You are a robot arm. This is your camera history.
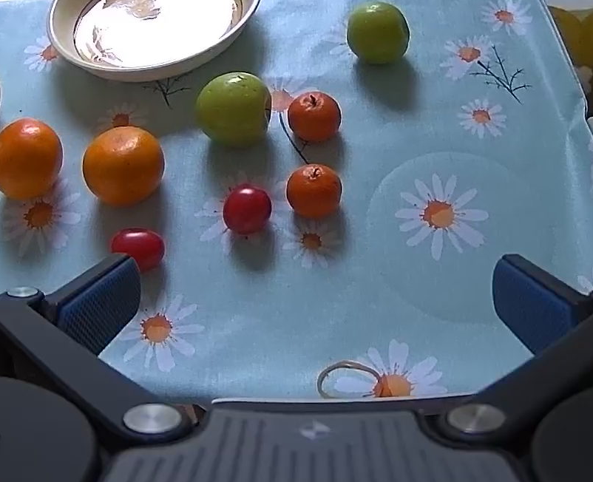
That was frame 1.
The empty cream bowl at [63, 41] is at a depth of 17.0 inches.
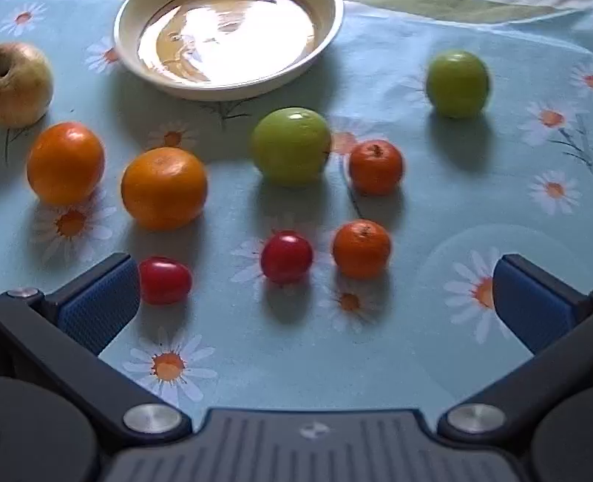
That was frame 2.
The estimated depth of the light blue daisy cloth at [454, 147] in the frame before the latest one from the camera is 15.8 inches.
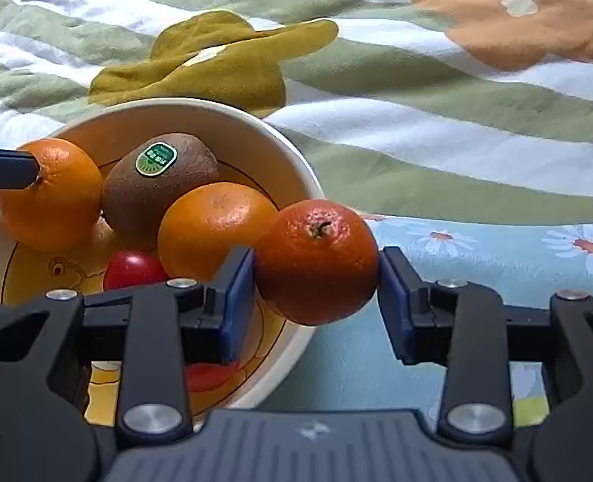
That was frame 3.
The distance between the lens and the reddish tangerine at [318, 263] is 5.1 inches.
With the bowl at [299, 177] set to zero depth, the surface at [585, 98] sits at 10.8 inches.
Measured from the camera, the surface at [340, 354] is 9.9 inches away.
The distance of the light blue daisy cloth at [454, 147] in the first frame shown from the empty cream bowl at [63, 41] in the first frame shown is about 13.6 inches.
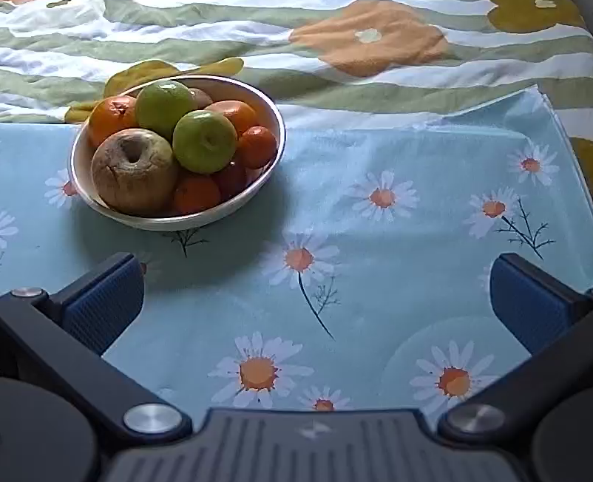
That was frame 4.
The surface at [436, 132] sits 21.0 inches from the camera.
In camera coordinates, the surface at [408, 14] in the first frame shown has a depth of 18.7 inches.
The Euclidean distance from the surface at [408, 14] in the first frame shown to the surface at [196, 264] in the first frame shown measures 12.0 inches.
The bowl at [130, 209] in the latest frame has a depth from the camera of 16.9 inches.
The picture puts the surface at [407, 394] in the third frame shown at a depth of 9.4 inches.
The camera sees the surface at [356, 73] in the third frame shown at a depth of 22.8 inches.
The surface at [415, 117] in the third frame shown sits 21.8 inches from the camera.
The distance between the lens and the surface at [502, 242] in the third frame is 11.0 inches.
